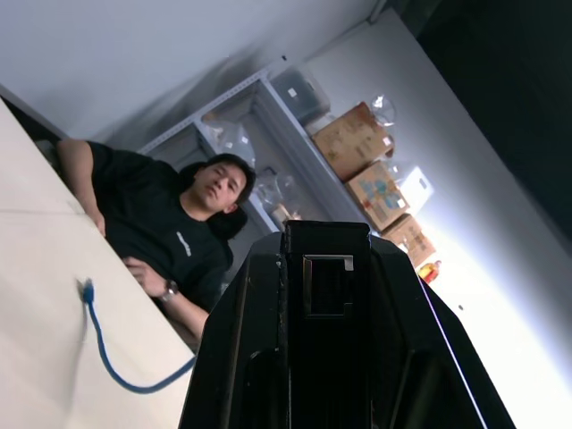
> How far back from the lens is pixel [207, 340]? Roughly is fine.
0.06 m.
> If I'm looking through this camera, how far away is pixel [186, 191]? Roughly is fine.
1.11 m.
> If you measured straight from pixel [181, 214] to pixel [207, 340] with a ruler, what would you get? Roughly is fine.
1.06 m.
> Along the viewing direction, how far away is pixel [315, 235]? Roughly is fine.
0.09 m.
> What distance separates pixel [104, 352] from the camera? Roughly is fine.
0.37 m.
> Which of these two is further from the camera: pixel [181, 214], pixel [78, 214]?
Pixel [181, 214].
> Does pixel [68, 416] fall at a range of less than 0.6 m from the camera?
Yes.
